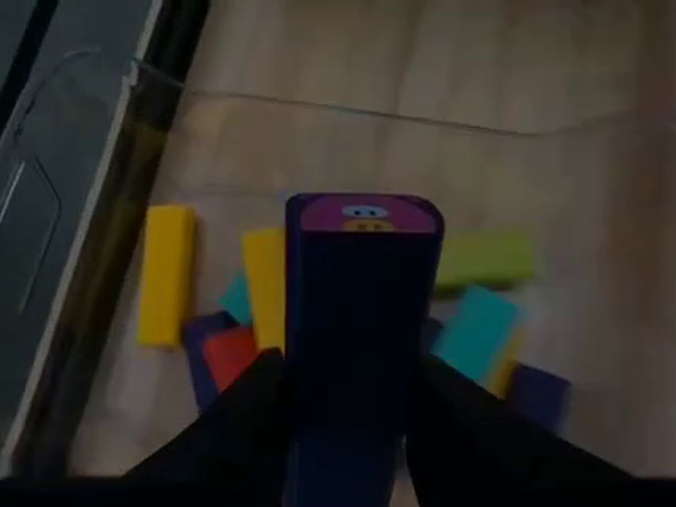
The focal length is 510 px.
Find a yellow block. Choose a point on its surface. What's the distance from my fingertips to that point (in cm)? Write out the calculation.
Where the fingertips would meet: pixel (354, 378), depth: about 11.0 cm
Yellow block: pixel (168, 251), depth: about 26.7 cm
Forward = object depth - fingertip depth = 26.7 - 11.0 = 15.7 cm
Right of the fingertips: about -8.3 cm
Down from the fingertips: about -3.9 cm
Total distance = sqrt(forward^2 + right^2 + down^2) = sqrt(15.7^2 + (-8.3)^2 + (-3.9)^2) = 18.2 cm
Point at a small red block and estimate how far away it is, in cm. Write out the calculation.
Position in the image: (228, 348)
Opposite edges: (208, 367), (254, 346)
Size in the image = sqrt((254 - 208)^2 + (367 - 346)^2) = 51 px
Real size: about 2.4 cm
Depth = focal length * real size / size in the image = 510 * 2.4 / 51 = 24.0 cm
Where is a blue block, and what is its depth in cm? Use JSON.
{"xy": [540, 389], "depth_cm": 21.5}
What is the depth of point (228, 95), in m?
0.303
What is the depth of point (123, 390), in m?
0.277
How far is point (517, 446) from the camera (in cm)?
6.6
